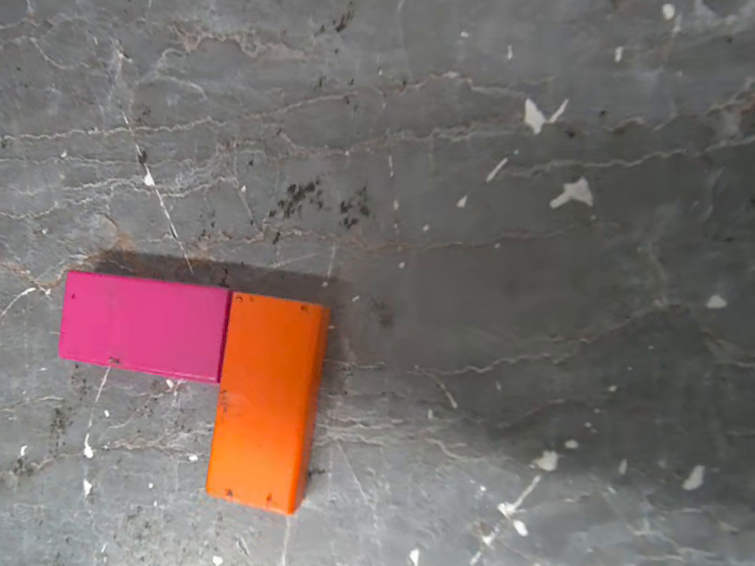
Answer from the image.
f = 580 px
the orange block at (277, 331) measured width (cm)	3
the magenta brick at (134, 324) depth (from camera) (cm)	19
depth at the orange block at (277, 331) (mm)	176
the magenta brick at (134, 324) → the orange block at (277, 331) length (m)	0.05
